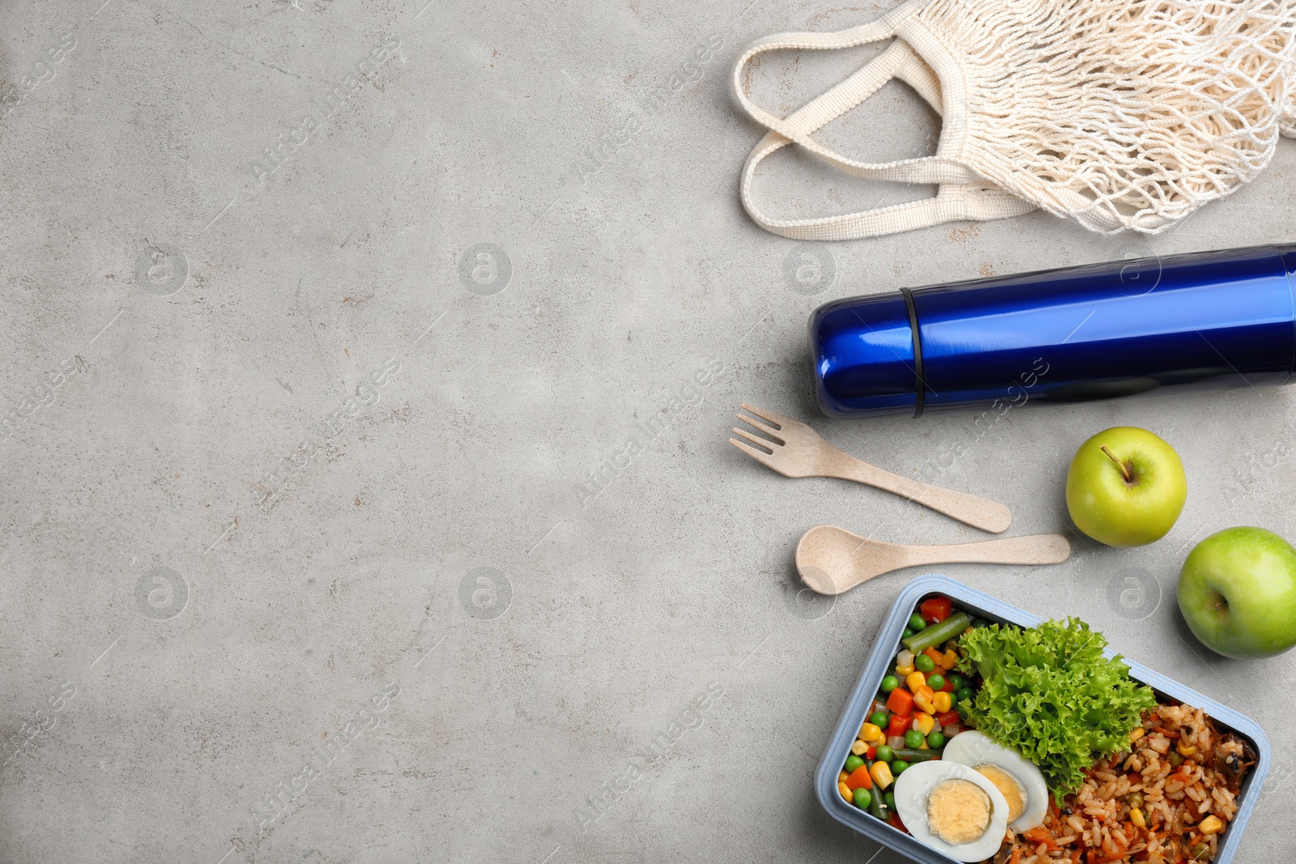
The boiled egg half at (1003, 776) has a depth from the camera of 50.5 cm.
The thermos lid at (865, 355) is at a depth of 51.1 cm.
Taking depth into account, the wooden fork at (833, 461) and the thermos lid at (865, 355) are 7.9 cm apart.
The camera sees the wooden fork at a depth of 56.4 cm.
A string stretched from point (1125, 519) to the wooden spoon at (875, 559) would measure 13.6 cm.
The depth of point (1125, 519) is 52.3 cm.
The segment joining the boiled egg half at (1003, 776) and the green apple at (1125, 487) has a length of 17.0 cm.
